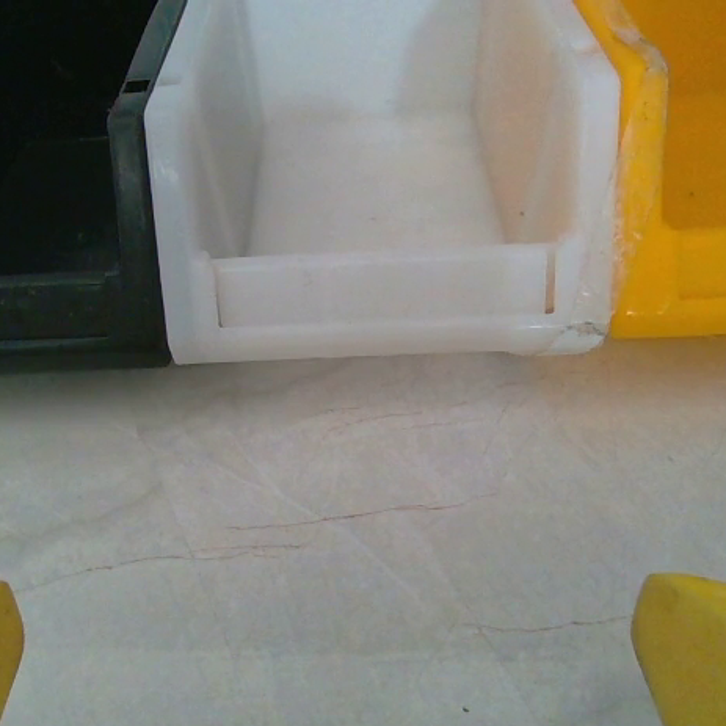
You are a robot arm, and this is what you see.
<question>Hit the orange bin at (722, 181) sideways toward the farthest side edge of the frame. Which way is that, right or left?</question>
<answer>left</answer>
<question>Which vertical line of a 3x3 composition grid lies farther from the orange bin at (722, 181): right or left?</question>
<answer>left</answer>
